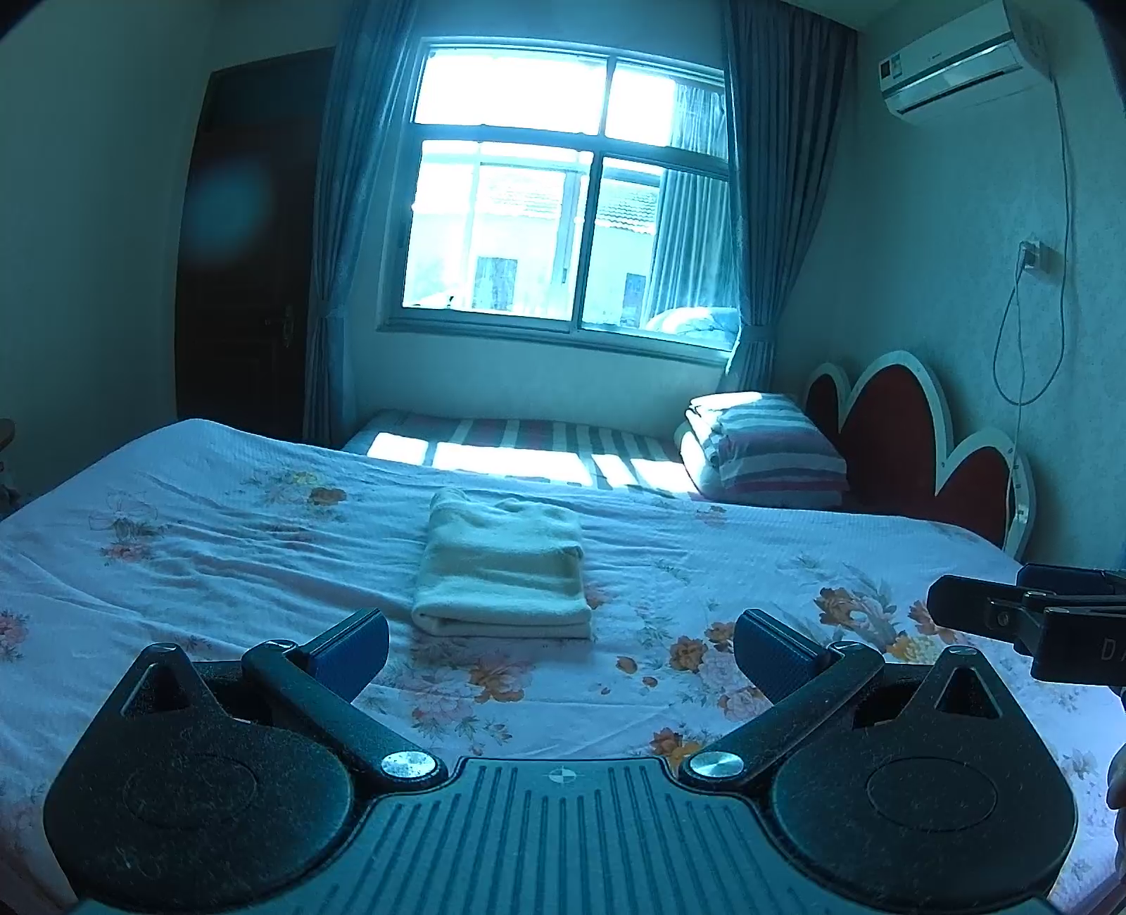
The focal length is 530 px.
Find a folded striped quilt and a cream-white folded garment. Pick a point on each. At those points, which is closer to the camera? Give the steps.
Folded striped quilt: pixel (768, 451), depth ≈ 165.8 cm
Cream-white folded garment: pixel (504, 567), depth ≈ 57.0 cm
Compare the depths: 57.0 < 165.8
Answer: cream-white folded garment
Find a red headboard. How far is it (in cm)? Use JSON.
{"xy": [908, 437], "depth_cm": 148.0}
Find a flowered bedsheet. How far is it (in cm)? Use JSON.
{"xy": [212, 535], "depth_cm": 56.8}
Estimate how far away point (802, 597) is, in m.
0.631
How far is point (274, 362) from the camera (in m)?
2.193
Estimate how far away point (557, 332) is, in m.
2.258
